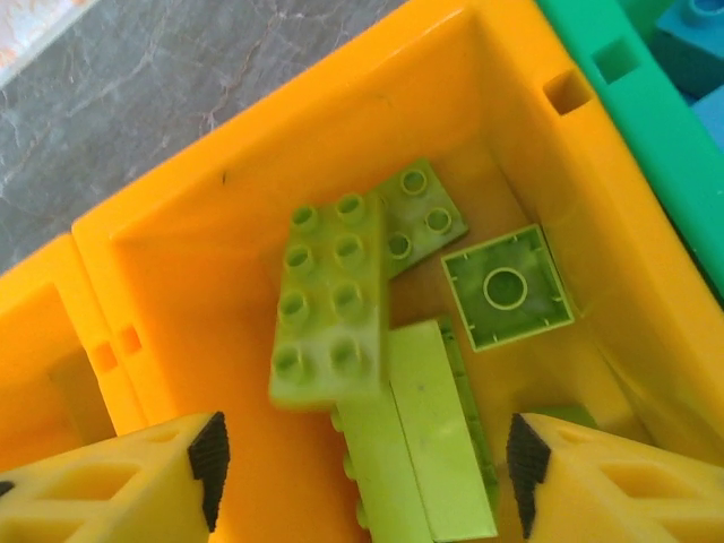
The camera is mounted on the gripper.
I'm trying to tell which is farther from the camera, the green bin at (634, 125) or the blue brick at (690, 34). Tell me briefly.

The blue brick.

From this vantage point, how far off is the spot at (285, 439) in cm? Tell me briefly.

About 13.4 centimeters from the camera.

Is the spot at (401, 243) more remote from the camera than the spot at (560, 217)? Yes or no?

Yes.

How far is the blue brick at (690, 34) away from the green bin at (634, 125) in cm? Tell me briefly.

Roughly 5.3 centimeters in a straight line.

Determine whether the spot at (455, 267) is positioned at a distance of less than 6 centimeters from the camera. Yes or no?

No.

Which sits closer to the camera, the spot at (629, 66) or the spot at (206, 117), in this frame? Tell me briefly.

The spot at (629, 66), by the look of it.

